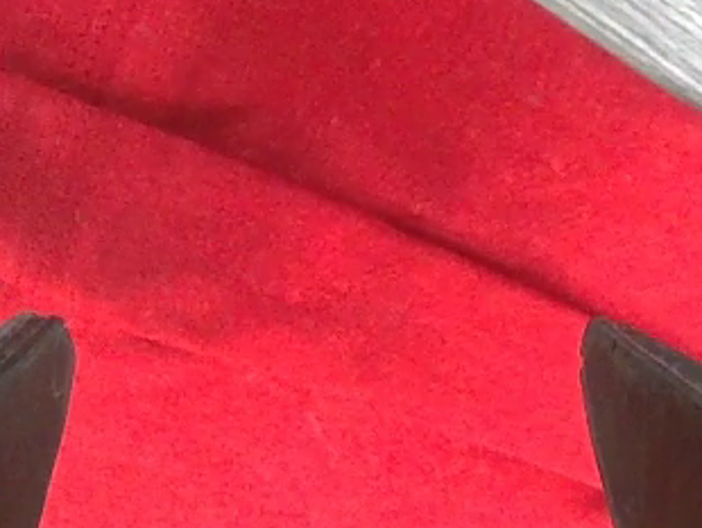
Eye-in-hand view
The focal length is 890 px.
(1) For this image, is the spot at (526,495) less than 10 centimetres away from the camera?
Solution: No
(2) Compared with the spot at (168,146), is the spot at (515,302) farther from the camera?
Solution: Yes
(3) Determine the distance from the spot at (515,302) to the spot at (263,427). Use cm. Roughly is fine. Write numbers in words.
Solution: Six centimetres
